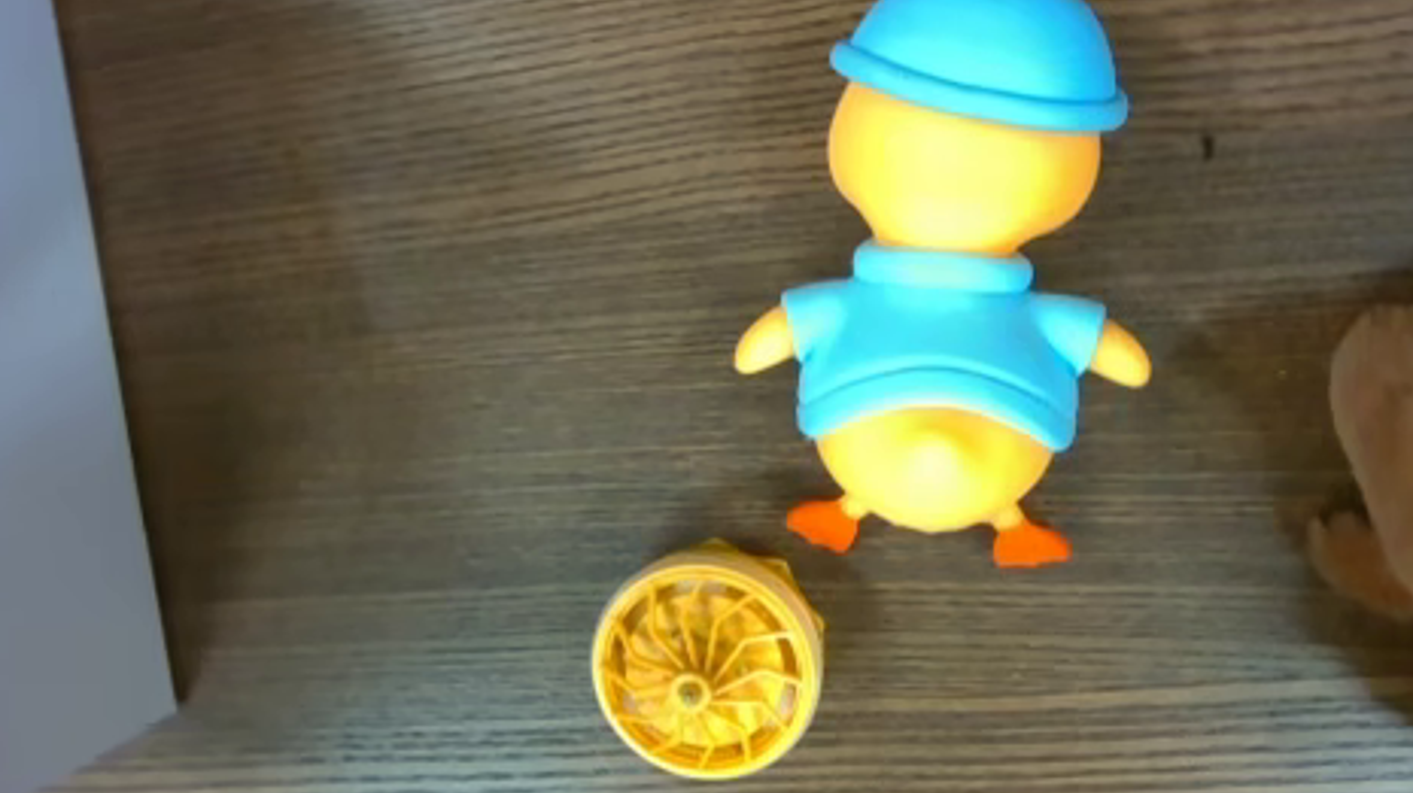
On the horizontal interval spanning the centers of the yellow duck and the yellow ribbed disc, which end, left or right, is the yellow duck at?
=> right
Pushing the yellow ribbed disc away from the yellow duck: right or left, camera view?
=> left
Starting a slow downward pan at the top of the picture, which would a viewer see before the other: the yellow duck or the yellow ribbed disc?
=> the yellow duck
